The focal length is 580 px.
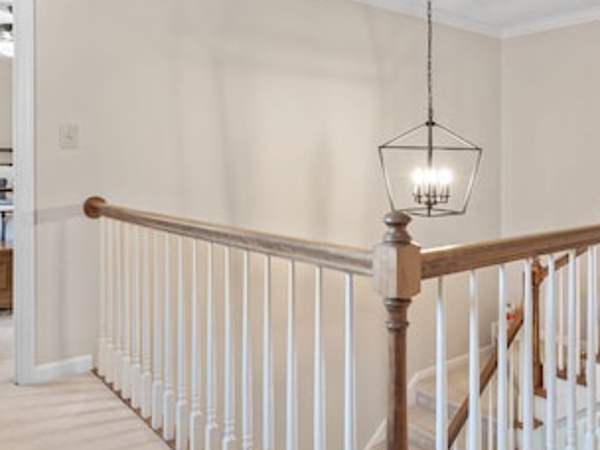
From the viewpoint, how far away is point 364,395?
13.9 feet

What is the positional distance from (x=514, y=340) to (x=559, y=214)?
149cm

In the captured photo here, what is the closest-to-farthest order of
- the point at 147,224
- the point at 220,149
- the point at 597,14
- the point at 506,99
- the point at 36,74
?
the point at 147,224 → the point at 36,74 → the point at 220,149 → the point at 597,14 → the point at 506,99

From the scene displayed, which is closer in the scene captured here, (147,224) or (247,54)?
(147,224)

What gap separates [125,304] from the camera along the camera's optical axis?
2795mm

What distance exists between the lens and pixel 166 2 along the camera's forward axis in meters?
3.22

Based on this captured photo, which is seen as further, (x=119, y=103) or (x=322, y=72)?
(x=322, y=72)

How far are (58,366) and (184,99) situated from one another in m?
1.49

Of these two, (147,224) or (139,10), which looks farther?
(139,10)

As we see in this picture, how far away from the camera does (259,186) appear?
3.67m

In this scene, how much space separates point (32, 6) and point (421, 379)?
3490 mm

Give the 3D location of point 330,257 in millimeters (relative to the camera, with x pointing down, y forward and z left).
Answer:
(74, 1392, -79)

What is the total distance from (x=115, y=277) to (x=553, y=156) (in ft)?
11.8

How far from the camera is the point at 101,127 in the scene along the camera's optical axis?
3.07 m

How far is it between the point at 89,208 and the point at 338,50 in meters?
2.00

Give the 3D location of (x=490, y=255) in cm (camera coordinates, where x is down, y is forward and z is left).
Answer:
(7, 138, -47)

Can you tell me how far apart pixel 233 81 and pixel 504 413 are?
2566 mm

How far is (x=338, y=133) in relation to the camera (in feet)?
13.3

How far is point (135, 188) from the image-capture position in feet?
10.5

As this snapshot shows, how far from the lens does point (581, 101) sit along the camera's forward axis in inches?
175

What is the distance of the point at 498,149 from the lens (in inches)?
202

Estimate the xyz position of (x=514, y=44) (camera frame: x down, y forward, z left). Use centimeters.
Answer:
(-165, 493, -196)

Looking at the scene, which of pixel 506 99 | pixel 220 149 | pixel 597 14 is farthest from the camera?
pixel 506 99
